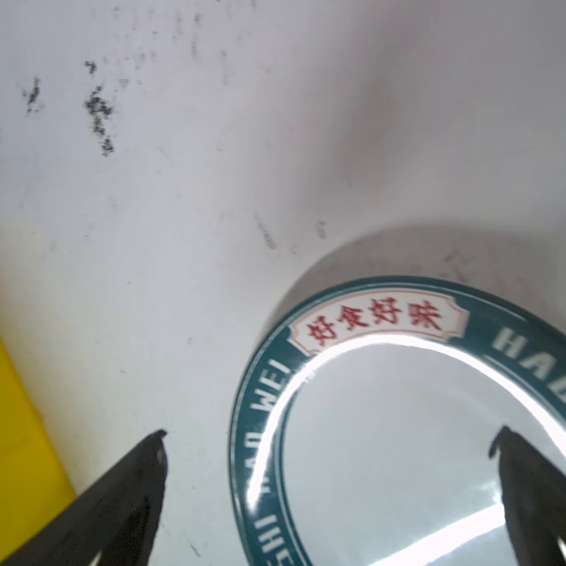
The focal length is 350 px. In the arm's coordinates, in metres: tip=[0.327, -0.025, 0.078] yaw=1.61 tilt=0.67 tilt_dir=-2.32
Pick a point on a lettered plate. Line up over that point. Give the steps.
Lettered plate: at (388, 379)
Spot straight below the gripper: (402, 375)
Error right in the picture: about -0.006 m
Error up in the picture: about -0.003 m
Picture right, in the arm's axes = (cos(yaw), sin(yaw)) = (cos(1.61), sin(1.61)) = (-0.039, 0.999)
Picture up, in the arm's axes = (-sin(yaw), cos(yaw)) = (-0.999, -0.039)
Move = error right * picture right + error up * picture up = -0.006 * (-0.039, 0.999) + (-0.003) * (-0.999, -0.039) = (0.003, -0.006) m
New position = tip + move = (0.327, -0.025) + (0.003, -0.006) = (0.330, -0.031) m
Length of the move = sqrt(0.003^2 + (-0.006)^2) = 0.007 m
Lined up before moving (within 0.02 m)? 0.007 < 0.02, so yes
